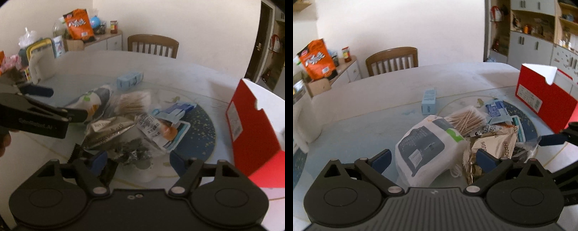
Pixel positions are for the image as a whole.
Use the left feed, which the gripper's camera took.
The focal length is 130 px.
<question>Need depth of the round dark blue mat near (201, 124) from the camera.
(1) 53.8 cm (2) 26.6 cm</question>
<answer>(2) 26.6 cm</answer>
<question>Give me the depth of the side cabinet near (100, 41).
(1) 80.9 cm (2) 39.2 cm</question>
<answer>(1) 80.9 cm</answer>
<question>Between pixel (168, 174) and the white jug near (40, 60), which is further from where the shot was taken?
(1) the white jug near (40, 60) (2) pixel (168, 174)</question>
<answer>(1) the white jug near (40, 60)</answer>
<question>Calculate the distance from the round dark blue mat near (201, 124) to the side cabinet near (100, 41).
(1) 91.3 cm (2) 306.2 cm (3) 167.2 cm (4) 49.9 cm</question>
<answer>(1) 91.3 cm</answer>
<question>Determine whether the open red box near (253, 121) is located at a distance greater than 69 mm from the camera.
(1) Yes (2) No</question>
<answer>(1) Yes</answer>
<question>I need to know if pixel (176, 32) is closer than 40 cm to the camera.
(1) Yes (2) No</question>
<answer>(2) No</answer>
